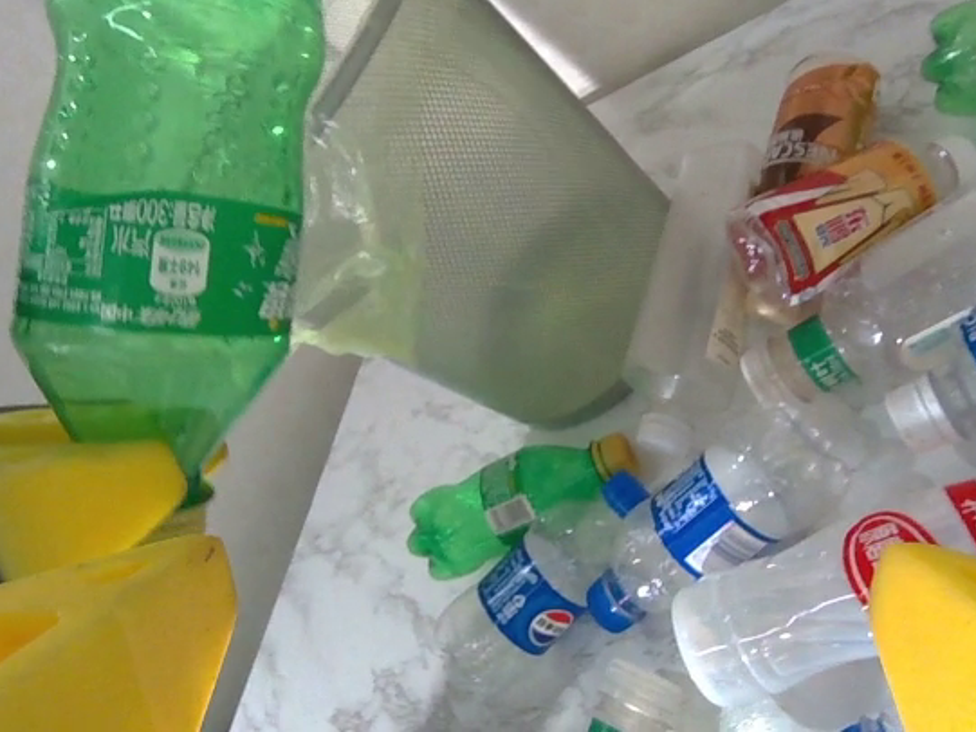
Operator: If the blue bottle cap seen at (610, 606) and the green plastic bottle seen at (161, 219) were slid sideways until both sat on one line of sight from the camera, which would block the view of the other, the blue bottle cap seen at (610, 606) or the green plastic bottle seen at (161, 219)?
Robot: the green plastic bottle
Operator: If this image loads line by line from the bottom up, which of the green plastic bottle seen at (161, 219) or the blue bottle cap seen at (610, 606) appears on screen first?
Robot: the blue bottle cap
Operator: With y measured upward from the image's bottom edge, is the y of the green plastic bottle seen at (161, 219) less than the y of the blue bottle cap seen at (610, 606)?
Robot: no
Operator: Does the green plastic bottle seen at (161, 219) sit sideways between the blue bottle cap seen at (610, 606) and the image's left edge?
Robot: yes
